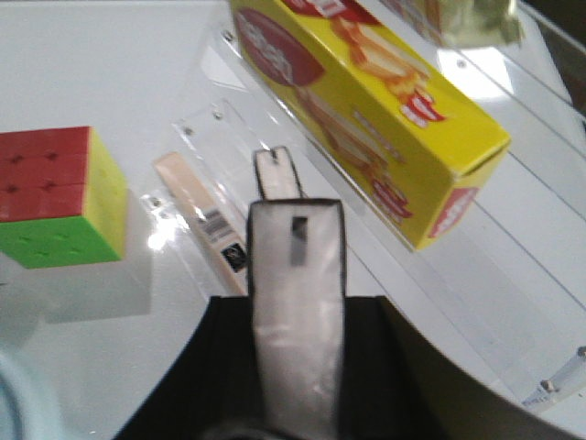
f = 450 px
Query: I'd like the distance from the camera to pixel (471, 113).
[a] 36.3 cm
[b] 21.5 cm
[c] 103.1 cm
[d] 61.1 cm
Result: [b] 21.5 cm
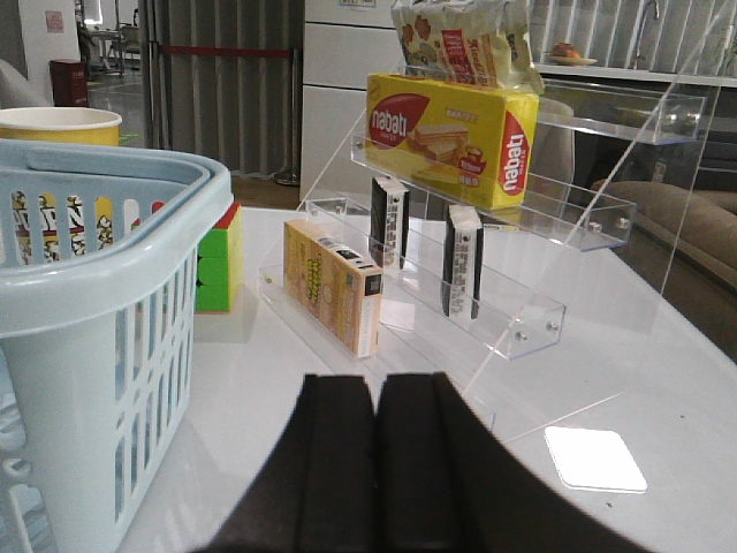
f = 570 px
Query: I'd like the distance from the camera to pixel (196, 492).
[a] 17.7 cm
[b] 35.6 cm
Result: [b] 35.6 cm
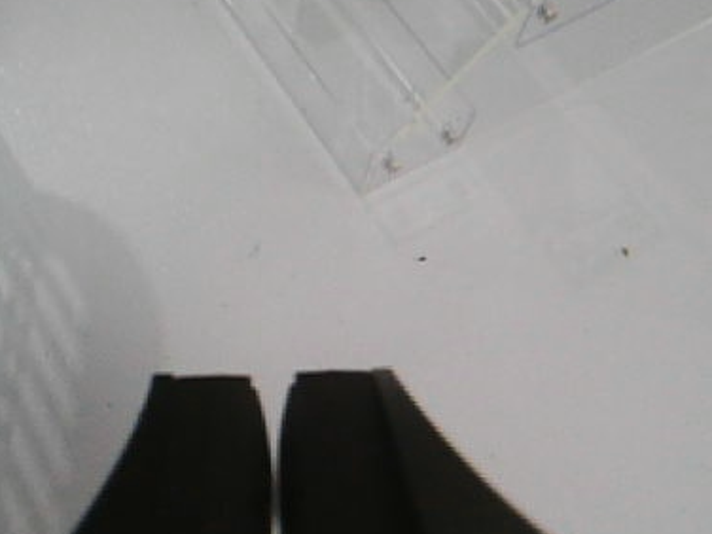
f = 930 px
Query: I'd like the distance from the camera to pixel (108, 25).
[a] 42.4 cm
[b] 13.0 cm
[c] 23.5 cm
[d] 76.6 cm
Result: [a] 42.4 cm
